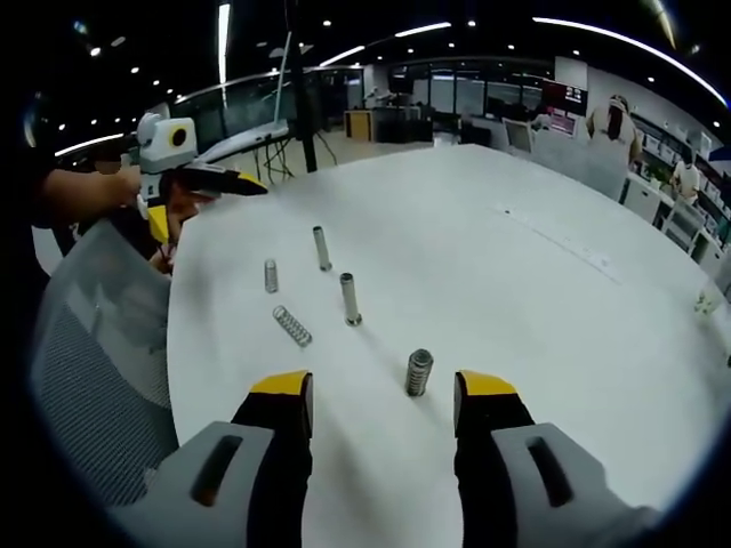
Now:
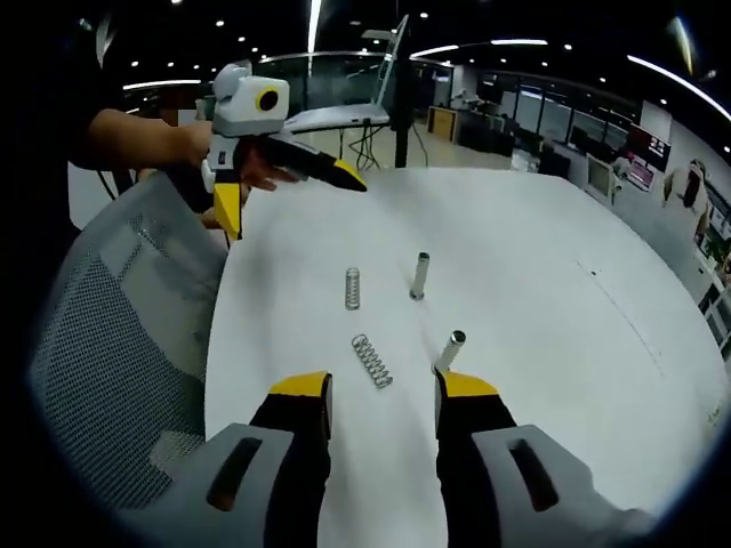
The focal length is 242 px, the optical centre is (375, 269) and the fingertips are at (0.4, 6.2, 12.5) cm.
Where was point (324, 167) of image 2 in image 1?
[232, 182]
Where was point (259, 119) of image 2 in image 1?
[174, 154]
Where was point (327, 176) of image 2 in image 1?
[235, 189]
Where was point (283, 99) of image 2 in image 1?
[191, 134]
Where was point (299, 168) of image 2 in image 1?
[213, 188]
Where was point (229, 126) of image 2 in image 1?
[152, 165]
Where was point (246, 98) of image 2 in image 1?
[161, 139]
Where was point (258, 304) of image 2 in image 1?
[200, 312]
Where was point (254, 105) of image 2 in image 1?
[168, 144]
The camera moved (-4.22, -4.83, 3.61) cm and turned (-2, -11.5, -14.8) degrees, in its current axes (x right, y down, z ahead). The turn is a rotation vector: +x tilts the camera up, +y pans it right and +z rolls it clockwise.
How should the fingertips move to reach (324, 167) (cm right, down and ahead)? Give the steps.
In image 1: (232, 182)
Lens distortion: too large to triangulate
Estimated depth ≈ 24.8 cm
Right of the camera ≈ -5.6 cm
Down from the camera ≈ -11.3 cm
Offset = (right, down, depth) − fingertips = (-5.6, -11.3, 24.8) − (0.4, 6.2, 12.5) = (-6.0, -17.5, 12.3) cm
Is that point where the fingertips would close? no
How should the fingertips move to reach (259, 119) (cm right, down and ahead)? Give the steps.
In image 1: (174, 154)
Lens distortion: too large to triangulate
Estimated depth ≈ 19.0 cm
Right of the camera ≈ -11.7 cm
Down from the camera ≈ -15.2 cm
Offset = (right, down, depth) − fingertips = (-11.7, -15.2, 19.0) − (0.4, 6.2, 12.5) = (-12.1, -21.4, 6.5) cm
Is that point where the fingertips would close? no
